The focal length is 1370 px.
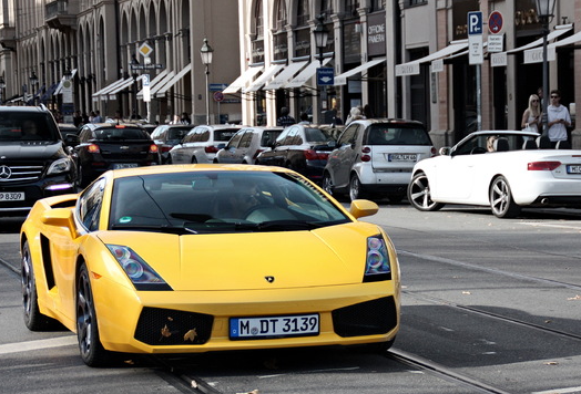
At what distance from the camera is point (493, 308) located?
33.6 feet

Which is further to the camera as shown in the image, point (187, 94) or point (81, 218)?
point (187, 94)

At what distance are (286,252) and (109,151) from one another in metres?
23.7

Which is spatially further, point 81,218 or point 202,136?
point 202,136

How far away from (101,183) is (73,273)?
33.6 inches

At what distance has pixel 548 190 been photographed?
1956 centimetres

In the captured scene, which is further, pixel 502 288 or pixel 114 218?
pixel 502 288

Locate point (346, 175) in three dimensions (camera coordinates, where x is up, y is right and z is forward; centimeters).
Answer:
(41, 105, 2565)

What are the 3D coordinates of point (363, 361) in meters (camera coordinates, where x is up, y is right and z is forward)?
(-0.95, 0.42, 7.88)

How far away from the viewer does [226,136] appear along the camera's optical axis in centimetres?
3618

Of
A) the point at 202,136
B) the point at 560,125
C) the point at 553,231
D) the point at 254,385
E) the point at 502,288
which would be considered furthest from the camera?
the point at 202,136

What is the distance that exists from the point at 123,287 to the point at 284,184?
6.03 ft

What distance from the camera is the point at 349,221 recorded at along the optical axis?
27.5ft

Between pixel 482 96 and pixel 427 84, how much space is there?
17.1 ft

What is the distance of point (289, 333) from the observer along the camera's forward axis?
7.29m

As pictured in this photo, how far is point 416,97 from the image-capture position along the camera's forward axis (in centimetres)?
4360

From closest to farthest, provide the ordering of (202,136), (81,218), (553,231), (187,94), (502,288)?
(81,218), (502,288), (553,231), (202,136), (187,94)

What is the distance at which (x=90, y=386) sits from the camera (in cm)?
723

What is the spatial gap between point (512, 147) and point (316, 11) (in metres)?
30.1

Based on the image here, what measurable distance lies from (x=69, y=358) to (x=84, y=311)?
1.53 feet

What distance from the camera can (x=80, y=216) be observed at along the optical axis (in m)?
8.78

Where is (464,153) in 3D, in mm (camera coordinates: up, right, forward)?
(705, 2794, 22023)

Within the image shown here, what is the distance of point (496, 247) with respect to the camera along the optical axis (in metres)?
15.7
